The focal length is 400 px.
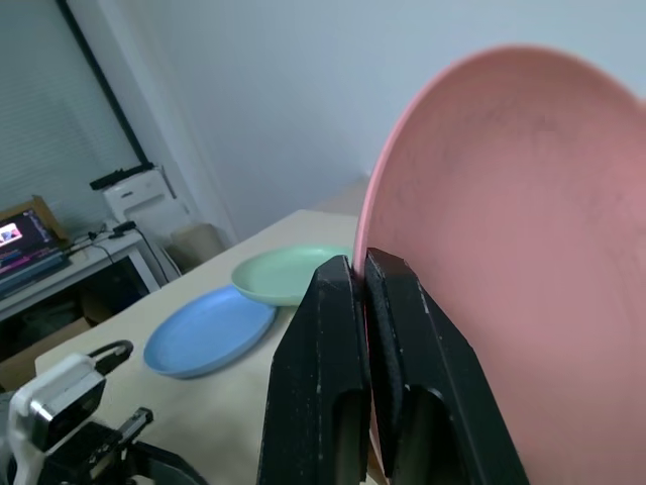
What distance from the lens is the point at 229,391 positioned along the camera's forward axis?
1.377 feet

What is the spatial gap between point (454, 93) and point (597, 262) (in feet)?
0.30

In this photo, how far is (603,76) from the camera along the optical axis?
14.5 cm

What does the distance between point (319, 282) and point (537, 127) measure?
0.12m

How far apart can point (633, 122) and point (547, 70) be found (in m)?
0.04

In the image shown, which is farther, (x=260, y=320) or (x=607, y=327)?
(x=260, y=320)

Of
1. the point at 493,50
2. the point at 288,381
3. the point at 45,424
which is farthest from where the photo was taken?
the point at 45,424

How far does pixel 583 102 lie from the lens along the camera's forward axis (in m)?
0.15

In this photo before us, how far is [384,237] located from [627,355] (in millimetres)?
110

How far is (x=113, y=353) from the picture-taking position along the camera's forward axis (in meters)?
0.31

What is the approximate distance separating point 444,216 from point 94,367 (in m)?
0.25

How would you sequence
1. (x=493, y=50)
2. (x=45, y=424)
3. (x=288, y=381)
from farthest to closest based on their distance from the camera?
(x=45, y=424) → (x=493, y=50) → (x=288, y=381)

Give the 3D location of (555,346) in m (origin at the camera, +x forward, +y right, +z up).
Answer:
(0.135, 0.082, -0.036)

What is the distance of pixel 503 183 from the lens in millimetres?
140

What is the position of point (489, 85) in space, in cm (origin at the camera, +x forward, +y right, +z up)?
(12.8, 5.6, 5.1)

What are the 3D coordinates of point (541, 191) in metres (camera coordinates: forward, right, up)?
(0.148, 0.084, 0.019)

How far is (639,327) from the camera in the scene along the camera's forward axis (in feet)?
0.48

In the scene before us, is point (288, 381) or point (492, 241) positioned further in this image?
point (492, 241)

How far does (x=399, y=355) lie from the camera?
2.54 inches

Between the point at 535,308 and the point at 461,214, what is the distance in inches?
1.69

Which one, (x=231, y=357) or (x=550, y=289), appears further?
(x=231, y=357)

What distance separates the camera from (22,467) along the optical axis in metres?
0.23

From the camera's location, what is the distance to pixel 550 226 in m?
0.15
